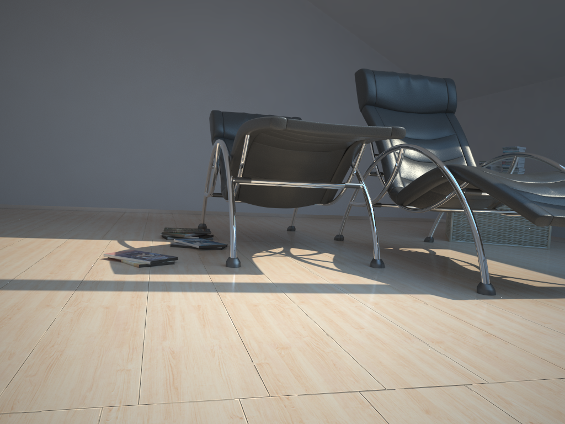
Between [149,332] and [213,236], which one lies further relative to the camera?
[213,236]

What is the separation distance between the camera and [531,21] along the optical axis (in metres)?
4.02

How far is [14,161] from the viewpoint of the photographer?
505 centimetres

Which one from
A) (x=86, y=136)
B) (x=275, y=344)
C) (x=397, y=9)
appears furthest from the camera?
(x=86, y=136)

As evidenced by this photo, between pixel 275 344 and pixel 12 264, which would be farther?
pixel 12 264

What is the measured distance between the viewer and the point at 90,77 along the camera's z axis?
17.0ft

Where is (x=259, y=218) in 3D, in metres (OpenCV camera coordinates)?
(-0.26, 0.08, 5.35)

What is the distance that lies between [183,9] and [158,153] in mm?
1588

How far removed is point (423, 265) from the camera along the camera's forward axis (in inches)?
107

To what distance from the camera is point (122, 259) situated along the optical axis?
91.6 inches

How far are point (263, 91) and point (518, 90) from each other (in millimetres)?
2713

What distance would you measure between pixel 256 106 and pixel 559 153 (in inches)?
123

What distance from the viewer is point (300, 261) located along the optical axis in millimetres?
2610

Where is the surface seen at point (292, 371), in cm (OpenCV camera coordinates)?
(2, 36, 110)

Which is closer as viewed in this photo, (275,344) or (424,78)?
(275,344)

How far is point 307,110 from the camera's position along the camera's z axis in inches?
227

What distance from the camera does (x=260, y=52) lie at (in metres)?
5.59

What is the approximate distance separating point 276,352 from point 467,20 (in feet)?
13.8

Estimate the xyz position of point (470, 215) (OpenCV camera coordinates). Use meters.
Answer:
(0.82, 0.01, 2.15)

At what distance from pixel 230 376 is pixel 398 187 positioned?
2.13 m

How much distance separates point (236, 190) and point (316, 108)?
330cm

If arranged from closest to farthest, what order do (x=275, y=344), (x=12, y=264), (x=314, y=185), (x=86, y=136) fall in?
(x=275, y=344) → (x=12, y=264) → (x=314, y=185) → (x=86, y=136)

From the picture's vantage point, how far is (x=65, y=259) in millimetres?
2332
